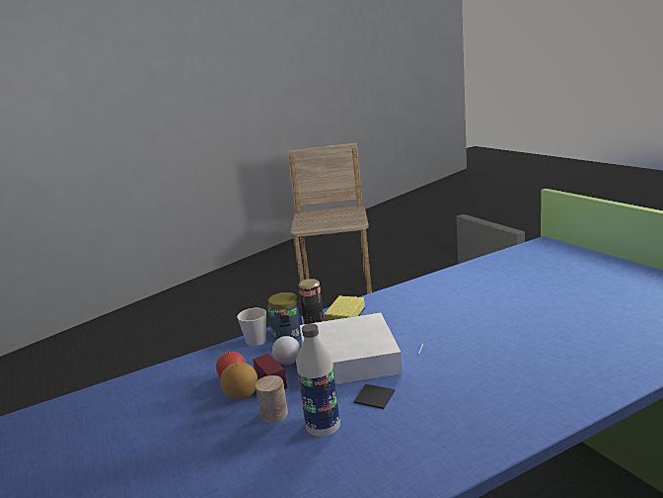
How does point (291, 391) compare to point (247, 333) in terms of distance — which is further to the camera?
point (247, 333)

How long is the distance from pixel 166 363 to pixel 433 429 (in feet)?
2.253

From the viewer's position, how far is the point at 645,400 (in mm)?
1096

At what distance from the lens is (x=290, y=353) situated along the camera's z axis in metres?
1.286

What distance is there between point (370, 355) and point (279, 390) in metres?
0.223

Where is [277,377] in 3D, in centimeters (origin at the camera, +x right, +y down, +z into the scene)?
(-10.9, 26.0, 113.5)

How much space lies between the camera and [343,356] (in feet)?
4.020

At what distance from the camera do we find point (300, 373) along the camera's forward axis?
1.036m

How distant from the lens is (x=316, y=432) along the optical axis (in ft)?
3.497

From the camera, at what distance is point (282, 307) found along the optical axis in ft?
4.597

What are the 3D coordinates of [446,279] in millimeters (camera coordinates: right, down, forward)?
(339, 90, 1688)

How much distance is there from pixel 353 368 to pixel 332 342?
0.307 feet

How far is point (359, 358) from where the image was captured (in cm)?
121.2

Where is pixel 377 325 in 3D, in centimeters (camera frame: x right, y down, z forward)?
(10.8, 18.1, 134.1)

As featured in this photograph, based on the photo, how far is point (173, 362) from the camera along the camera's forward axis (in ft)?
4.550

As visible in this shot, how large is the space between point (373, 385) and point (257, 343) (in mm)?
357

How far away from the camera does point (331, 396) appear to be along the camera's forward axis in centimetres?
105.1

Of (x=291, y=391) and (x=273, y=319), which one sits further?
(x=273, y=319)

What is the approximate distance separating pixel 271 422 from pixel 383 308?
20.95 inches

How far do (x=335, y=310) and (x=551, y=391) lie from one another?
0.564 m
